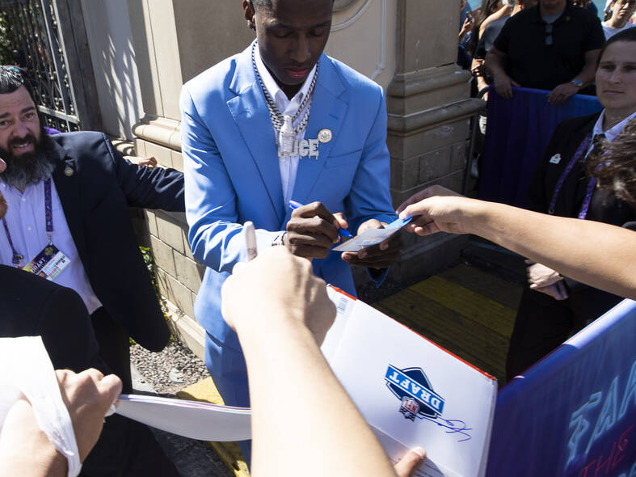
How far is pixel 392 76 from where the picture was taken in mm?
4117

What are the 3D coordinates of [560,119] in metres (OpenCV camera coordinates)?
(2.06, -1.01, 4.58)

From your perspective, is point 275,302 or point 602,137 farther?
point 602,137

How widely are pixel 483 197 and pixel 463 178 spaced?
3.04 feet

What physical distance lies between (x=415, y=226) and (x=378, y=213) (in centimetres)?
24

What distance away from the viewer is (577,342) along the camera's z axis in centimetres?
149

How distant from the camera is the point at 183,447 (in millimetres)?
3122

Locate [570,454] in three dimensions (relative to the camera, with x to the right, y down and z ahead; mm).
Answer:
(745, 639, 1595)

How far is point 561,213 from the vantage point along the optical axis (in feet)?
8.79

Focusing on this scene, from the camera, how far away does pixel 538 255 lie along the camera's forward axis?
1.58m

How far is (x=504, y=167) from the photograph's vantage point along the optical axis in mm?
5234

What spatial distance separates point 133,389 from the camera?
3577 mm

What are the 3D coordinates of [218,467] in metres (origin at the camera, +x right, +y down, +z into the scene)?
(-0.56, 1.28, 2.99)

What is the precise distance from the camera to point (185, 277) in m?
3.53

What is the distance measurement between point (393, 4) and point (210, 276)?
2.75 metres

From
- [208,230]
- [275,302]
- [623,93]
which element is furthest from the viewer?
[623,93]

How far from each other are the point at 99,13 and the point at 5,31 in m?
1.93

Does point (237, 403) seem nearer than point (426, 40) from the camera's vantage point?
Yes

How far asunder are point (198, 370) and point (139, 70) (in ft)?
6.62

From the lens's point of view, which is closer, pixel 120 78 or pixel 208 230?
pixel 208 230

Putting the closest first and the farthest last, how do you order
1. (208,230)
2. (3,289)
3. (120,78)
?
1. (3,289)
2. (208,230)
3. (120,78)

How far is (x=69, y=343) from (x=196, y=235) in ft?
1.94

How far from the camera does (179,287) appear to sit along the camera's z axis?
3.72 meters
